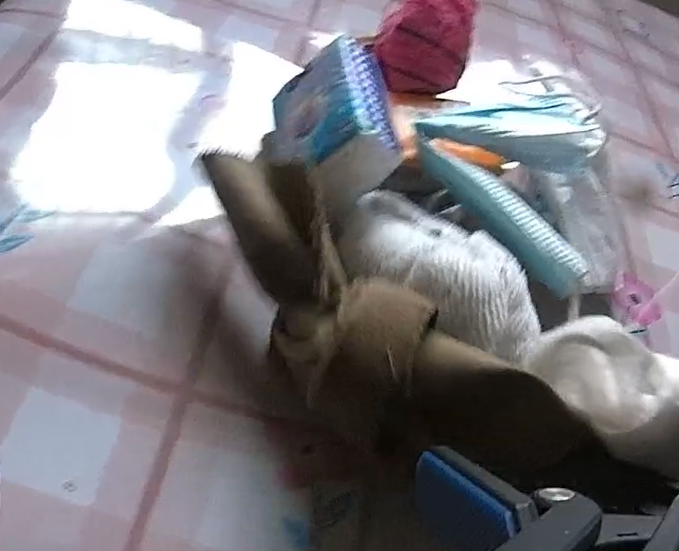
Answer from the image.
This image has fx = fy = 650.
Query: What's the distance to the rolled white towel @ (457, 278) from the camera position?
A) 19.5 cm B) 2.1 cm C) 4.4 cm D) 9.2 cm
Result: A
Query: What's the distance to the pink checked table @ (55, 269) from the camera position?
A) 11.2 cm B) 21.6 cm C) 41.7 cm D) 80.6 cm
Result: B
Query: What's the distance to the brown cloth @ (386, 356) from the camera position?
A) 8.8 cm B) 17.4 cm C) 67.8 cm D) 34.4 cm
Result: B
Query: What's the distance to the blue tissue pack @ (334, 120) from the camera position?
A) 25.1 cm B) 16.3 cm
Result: A
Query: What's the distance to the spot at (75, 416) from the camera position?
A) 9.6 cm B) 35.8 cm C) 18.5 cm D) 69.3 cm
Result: C
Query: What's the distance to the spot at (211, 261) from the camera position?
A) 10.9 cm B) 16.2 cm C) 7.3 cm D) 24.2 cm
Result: D
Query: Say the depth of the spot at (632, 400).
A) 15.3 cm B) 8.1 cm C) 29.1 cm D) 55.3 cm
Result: A
